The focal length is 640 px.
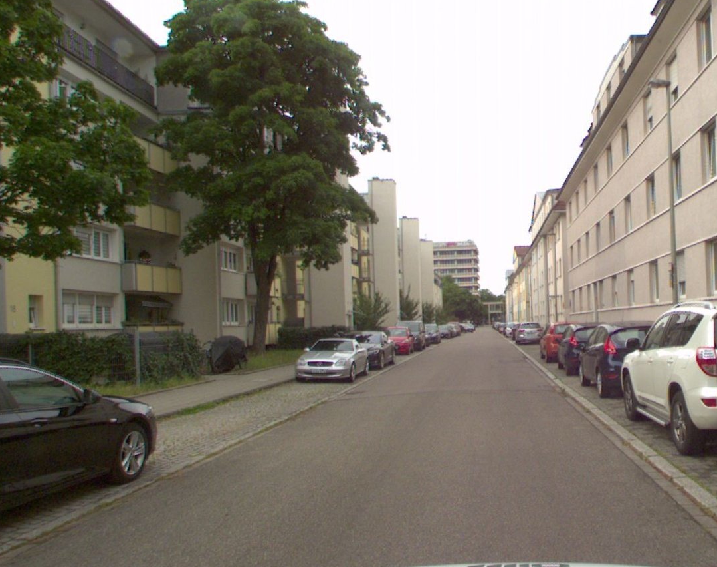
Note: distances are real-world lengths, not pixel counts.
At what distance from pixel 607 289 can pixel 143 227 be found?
21716 mm

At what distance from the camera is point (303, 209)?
27999 mm

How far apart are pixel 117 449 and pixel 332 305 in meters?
35.3

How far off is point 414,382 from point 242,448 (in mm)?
8695

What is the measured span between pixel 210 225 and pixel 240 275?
322 inches

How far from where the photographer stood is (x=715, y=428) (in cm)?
631

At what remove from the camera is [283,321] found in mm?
43485

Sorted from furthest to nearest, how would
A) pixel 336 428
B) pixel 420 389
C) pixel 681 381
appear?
pixel 420 389 > pixel 336 428 > pixel 681 381

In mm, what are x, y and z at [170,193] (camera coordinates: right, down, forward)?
(-8638, -4205, 34474)

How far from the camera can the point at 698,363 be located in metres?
6.08

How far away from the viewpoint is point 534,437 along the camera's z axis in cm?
811

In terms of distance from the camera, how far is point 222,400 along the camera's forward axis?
607 inches

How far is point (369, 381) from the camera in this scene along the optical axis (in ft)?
64.5

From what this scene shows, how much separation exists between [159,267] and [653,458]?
28700 mm

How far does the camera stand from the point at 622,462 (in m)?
6.33

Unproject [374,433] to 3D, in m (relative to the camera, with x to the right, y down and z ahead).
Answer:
(0.27, 2.17, 9.50)

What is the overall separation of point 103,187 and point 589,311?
88.7 ft

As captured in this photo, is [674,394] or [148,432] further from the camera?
[148,432]

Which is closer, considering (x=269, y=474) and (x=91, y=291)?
(x=269, y=474)

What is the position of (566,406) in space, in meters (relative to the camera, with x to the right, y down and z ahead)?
(3.72, 2.17, 10.98)

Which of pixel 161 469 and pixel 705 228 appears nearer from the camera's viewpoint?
pixel 161 469

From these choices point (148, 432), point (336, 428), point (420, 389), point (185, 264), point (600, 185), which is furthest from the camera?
point (185, 264)

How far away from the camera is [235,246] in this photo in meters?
37.1
